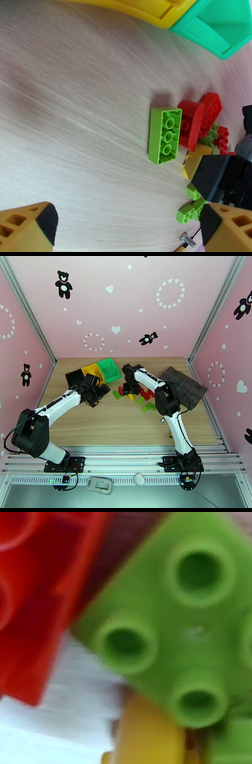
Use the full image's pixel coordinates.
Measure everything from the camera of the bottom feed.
The green square brick at (x=199, y=607) lies at a distance from the spot at pixel (x=166, y=576) of about 0.3in.
Ranking the spot at pixel (x=166, y=576) and the spot at pixel (x=190, y=739) by depth, the farther comes out as the spot at pixel (x=190, y=739).
Of the green square brick at (x=199, y=607) and the spot at pixel (x=111, y=675), the lower depth value goes to the green square brick at (x=199, y=607).
The spot at pixel (x=190, y=739) lies at a distance from the spot at pixel (x=150, y=670) of about 0.9in.
Seen from the camera, the spot at pixel (x=203, y=713) lies at a depth of 2.5in.
Relative to the camera, the spot at pixel (x=150, y=670) sits at a depth of 2.5in.
From the viewpoint of this photo, the spot at pixel (x=170, y=545) is 2.1in away.
